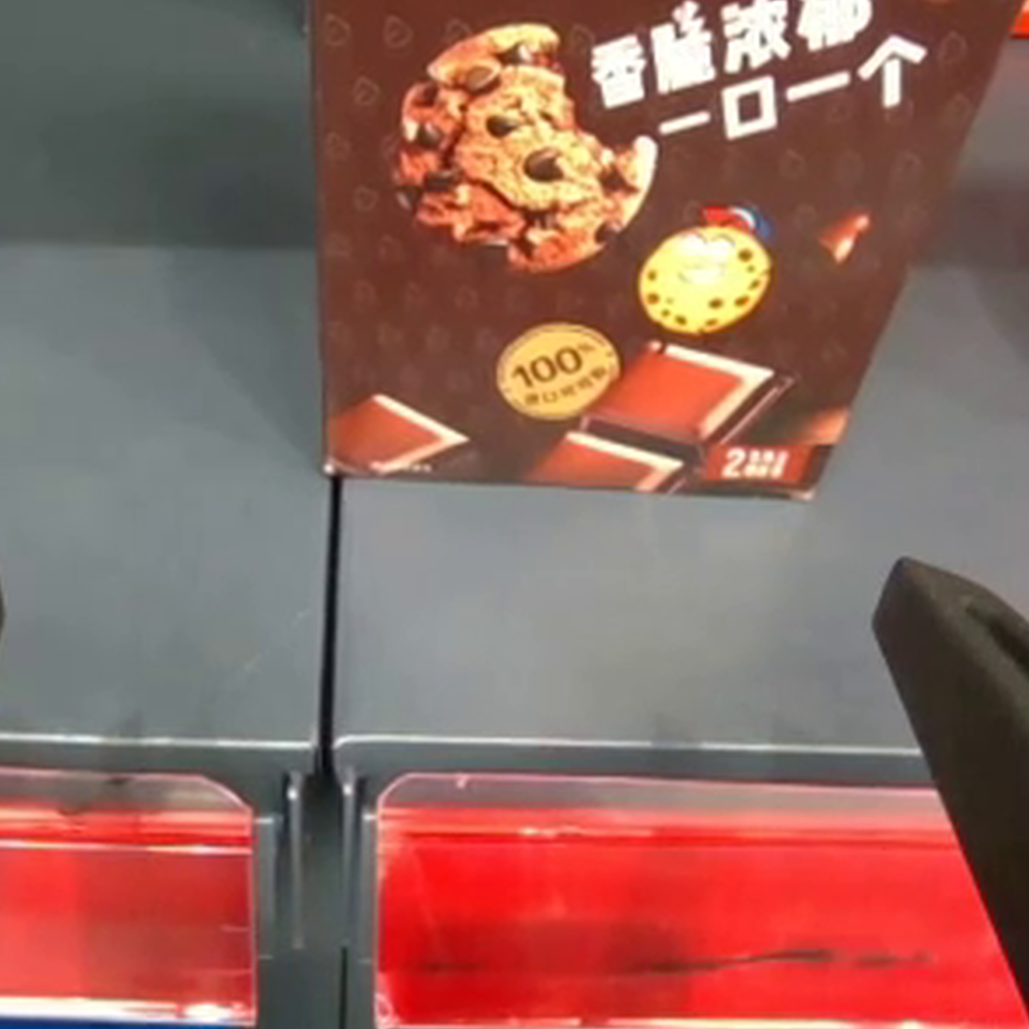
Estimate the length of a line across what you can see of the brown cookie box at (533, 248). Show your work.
Real span ≈ 9.3 cm
Opposite edges: (320, 248), (918, 248)
Span in the image = 918 - 320 = 598 px
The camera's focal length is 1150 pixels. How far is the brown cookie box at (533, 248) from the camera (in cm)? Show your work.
Distance from the camera = focal length · real span / span in the image = 1150 · 9.3 / 598 = 17.9 cm
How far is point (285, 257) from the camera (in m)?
0.263
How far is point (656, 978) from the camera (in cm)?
18.7
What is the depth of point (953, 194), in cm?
28.4
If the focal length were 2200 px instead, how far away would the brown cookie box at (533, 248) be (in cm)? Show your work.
Distance from the camera = focal length · real span / span in the image = 2200 · 9.3 / 598 = 34.2 cm
